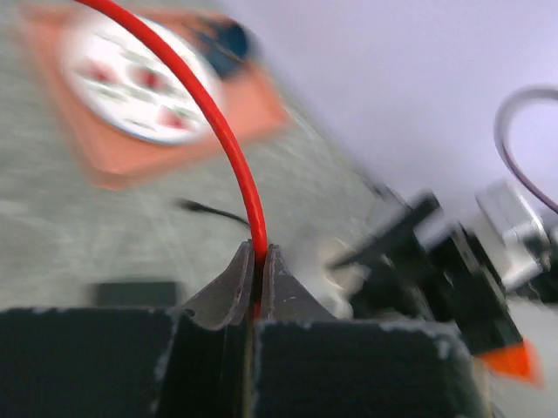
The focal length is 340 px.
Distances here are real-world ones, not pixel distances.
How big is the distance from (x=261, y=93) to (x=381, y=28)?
24.1 centimetres

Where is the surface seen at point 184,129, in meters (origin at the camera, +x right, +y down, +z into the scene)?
(-0.134, -0.118, 0.489)

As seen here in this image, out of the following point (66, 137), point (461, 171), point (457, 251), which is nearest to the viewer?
point (457, 251)

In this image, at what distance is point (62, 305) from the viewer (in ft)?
1.173

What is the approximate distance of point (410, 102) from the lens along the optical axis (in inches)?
26.18

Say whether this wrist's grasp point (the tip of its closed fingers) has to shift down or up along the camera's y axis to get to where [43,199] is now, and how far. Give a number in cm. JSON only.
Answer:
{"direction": "up", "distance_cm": 3.0}

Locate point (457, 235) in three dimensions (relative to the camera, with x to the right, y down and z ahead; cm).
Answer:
(15.9, 2.2, 30.0)

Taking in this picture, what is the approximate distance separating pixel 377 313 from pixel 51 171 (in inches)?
21.56

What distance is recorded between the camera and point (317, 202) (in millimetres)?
658

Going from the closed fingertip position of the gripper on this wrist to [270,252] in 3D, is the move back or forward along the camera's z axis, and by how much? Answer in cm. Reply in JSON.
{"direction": "back", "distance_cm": 2.1}

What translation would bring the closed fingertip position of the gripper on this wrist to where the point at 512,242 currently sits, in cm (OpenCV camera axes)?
(17.1, 0.4, 8.9)

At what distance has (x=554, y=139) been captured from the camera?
605 mm

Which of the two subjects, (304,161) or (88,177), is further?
(304,161)

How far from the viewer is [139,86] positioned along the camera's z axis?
1.538ft

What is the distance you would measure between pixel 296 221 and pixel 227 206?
140mm

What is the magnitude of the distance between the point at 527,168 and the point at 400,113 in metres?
0.266

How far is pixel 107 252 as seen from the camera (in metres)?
0.401

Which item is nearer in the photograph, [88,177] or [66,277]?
[66,277]

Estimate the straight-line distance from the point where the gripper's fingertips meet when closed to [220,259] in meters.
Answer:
0.353

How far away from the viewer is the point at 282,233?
577 millimetres

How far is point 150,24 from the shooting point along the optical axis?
50.4cm

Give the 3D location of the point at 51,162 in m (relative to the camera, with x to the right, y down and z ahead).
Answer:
(-0.265, -0.057, 0.395)

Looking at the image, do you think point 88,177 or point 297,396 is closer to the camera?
point 297,396

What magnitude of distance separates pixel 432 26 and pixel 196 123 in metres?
0.423

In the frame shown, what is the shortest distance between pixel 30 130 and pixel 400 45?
58.4 cm

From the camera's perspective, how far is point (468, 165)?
70.3cm

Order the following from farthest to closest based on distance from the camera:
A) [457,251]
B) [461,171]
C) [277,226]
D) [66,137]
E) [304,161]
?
[461,171]
[304,161]
[277,226]
[66,137]
[457,251]
